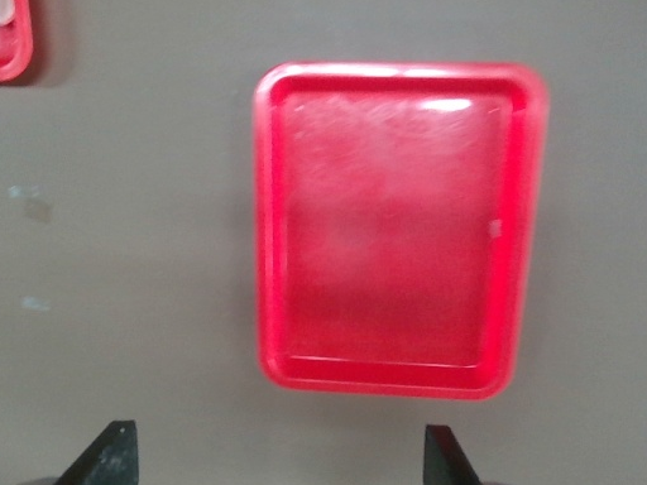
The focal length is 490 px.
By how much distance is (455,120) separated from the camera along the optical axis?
0.479 meters

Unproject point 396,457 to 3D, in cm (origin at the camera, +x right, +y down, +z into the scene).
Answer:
(8.6, 25.5, 56.9)

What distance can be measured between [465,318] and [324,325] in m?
0.153

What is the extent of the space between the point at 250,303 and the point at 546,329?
1.049ft

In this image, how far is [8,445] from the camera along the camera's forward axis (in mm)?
615

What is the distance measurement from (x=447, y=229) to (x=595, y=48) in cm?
21.2

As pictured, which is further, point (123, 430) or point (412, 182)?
point (412, 182)

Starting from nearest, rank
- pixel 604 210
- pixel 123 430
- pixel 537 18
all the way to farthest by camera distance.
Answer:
pixel 123 430 < pixel 537 18 < pixel 604 210

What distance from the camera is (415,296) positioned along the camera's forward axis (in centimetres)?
52.2

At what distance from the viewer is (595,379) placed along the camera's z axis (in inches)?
20.71

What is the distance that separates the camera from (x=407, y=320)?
52.8cm

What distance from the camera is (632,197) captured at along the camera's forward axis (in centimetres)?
48.1

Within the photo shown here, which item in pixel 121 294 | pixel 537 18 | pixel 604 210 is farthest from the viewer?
pixel 121 294

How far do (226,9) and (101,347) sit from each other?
1.316 ft

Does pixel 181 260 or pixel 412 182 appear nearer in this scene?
pixel 412 182

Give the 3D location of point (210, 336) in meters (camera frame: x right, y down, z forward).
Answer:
(-0.129, 0.108, 0.555)

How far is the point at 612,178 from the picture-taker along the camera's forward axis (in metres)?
0.479

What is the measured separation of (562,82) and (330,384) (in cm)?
37.8

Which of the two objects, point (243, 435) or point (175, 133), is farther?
point (243, 435)

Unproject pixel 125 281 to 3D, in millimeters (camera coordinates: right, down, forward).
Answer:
(-224, 44, 549)

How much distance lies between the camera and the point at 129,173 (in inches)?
20.50

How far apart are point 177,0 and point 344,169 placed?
231 mm

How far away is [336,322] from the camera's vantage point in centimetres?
53.6
